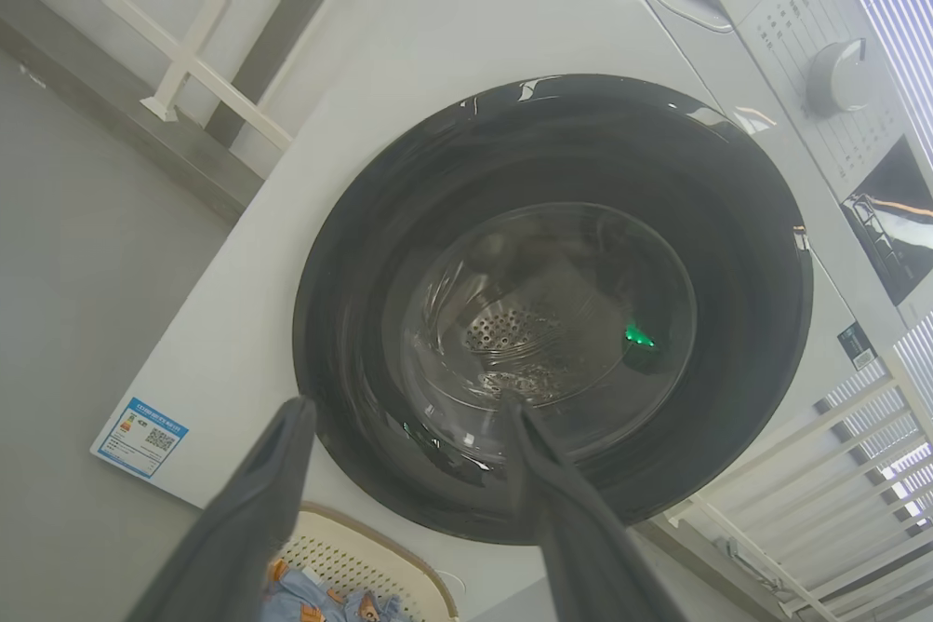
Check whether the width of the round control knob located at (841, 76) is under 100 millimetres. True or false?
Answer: true
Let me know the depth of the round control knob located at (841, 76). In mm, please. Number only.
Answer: 324
